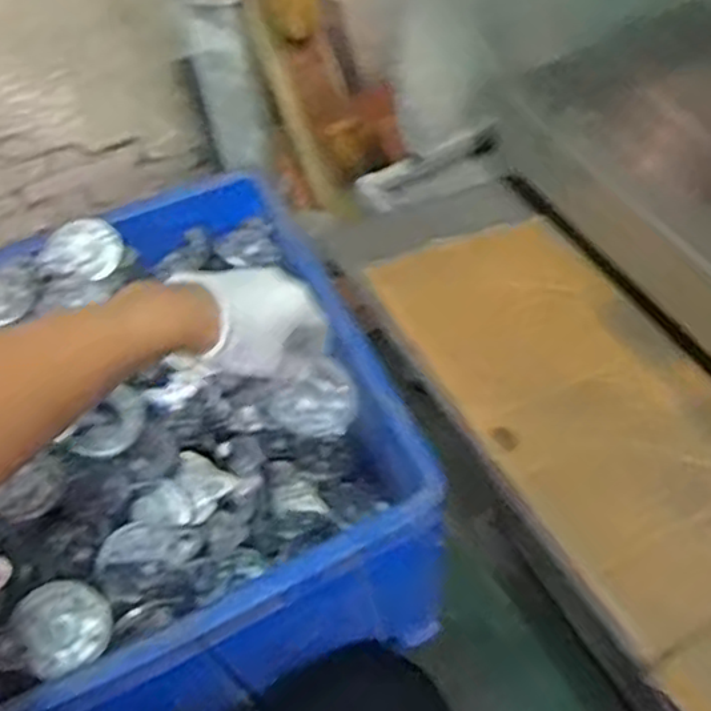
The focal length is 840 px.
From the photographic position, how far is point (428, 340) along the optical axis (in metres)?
0.62

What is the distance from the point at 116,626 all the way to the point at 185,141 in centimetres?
126.6

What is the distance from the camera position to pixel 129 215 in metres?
0.82

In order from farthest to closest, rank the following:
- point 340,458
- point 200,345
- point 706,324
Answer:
point 340,458
point 706,324
point 200,345

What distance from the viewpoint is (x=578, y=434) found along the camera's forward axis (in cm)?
57.6

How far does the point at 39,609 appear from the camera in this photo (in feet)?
1.96

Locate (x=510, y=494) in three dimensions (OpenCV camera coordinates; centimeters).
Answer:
(10.2, 9.1, 55.4)

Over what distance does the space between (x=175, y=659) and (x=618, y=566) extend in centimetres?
30.2

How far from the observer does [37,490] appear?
623 mm

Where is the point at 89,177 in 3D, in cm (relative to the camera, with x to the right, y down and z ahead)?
(-52.8, -35.4, 167.9)

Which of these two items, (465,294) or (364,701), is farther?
(364,701)

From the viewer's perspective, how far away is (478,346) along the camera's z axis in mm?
622

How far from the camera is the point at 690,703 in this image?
45.7 centimetres

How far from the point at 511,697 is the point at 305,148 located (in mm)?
1020

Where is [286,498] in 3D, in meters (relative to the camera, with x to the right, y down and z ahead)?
(-0.065, 0.136, 0.804)

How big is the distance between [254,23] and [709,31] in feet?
3.10

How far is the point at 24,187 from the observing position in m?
1.63

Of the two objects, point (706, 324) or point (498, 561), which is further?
point (498, 561)

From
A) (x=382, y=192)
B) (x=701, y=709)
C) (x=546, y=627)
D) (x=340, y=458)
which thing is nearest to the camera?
(x=701, y=709)

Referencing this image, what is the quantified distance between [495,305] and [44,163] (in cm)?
124.0

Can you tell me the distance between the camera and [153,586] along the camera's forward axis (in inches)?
24.96

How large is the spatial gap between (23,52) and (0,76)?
5.8cm

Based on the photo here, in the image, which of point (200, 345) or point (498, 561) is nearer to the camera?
point (200, 345)
